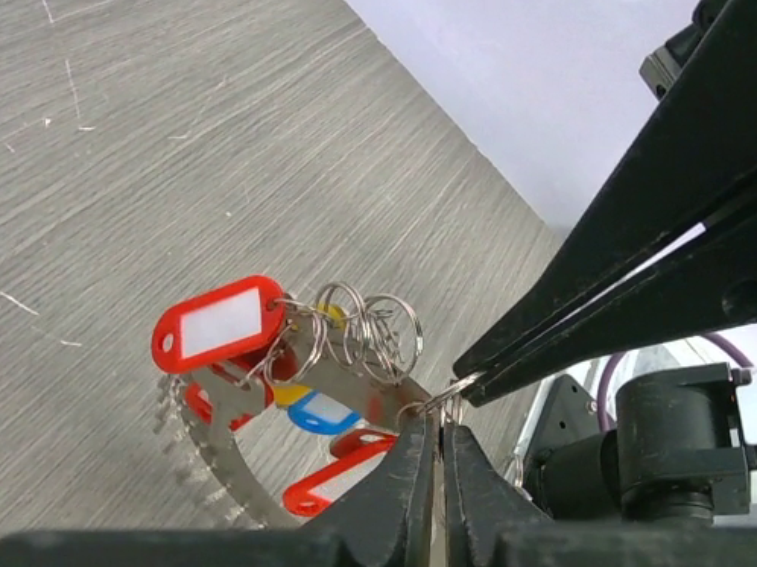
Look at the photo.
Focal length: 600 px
Which direction and how far sideways to align the fingertips with the red key tag @ (x=236, y=319), in cm? Use a full sentence. Measured sideways from the fingers, the position of the red key tag @ (x=236, y=319) is 5.6 cm left.
At what distance from the camera does the blue tag @ (x=316, y=414) appear, in cm? Tell me briefly. The blue tag @ (x=316, y=414) is at a depth of 17.9 cm.
Camera view: the blue tag @ (x=316, y=414) left or right of the gripper? Use a full sentence. Aligning the TCP with the blue tag @ (x=316, y=414) requires a shift to the left.
